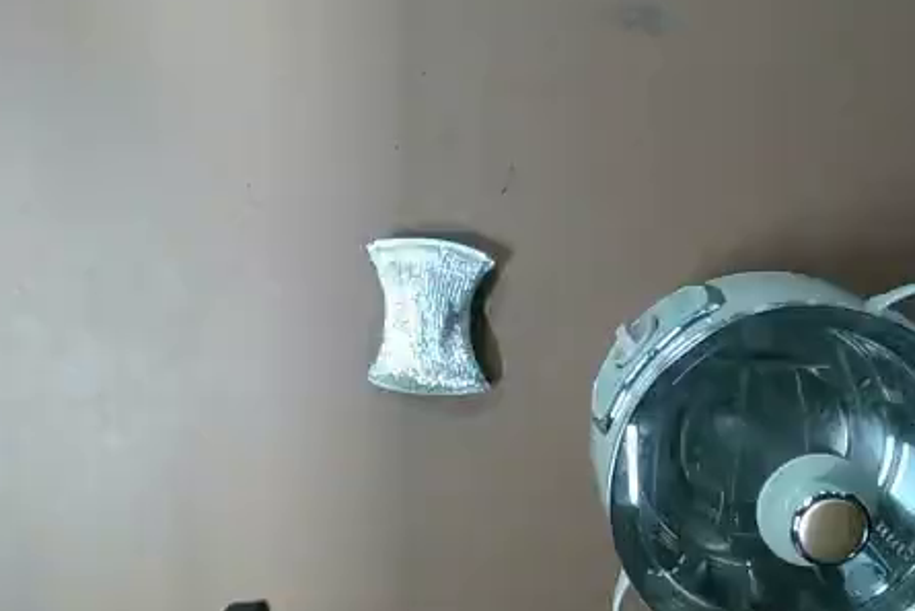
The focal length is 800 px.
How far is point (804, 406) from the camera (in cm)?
59.0
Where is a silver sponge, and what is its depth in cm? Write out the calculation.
Position in the image: (430, 276)
Edge pixels: (430, 239), (430, 393)
Span in the image = 393 − 239 = 154 px
Real span ≈ 11.8 cm
Distance from the camera = focal length × real span ÷ span in the image = 800 × 11.8 ÷ 154 = 61.3 cm
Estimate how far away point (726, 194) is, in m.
0.594
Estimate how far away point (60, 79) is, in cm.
58.0
